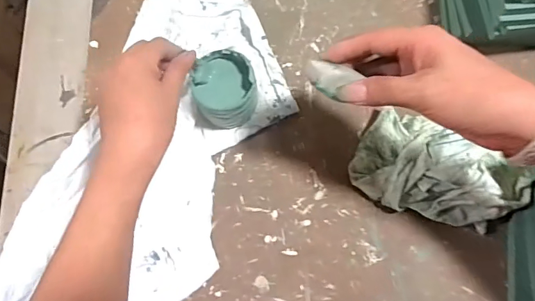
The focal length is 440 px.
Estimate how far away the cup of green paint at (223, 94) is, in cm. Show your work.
Opposite edges: (225, 49), (225, 129)
Real size ≈ 8.3 cm
Apparent size = 129 − 49 = 80 px
Depth = focal length × real size ÷ apparent size = 440 × 8.3 ÷ 80 = 45.7 cm
